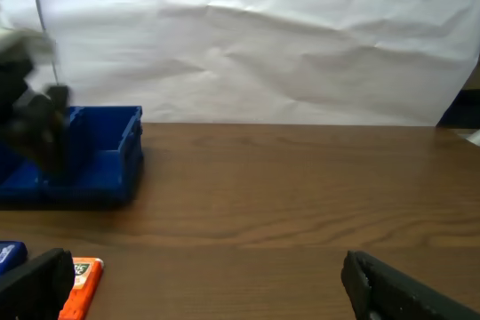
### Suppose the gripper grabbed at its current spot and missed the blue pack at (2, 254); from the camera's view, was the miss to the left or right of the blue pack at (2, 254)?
Right

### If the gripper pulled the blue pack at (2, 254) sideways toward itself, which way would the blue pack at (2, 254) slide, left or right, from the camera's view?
Right

